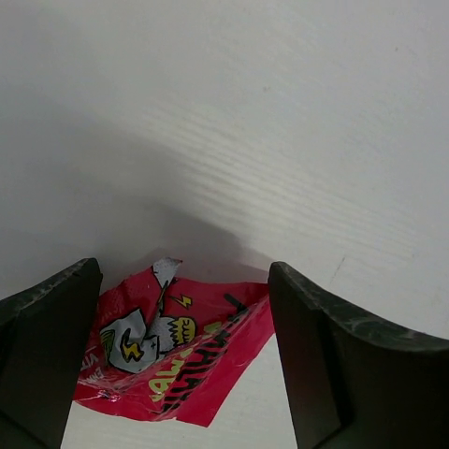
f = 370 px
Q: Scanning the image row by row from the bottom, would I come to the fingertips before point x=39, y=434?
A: No.
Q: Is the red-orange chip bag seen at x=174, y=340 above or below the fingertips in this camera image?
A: Below.
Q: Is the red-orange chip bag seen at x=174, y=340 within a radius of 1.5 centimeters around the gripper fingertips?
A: No.
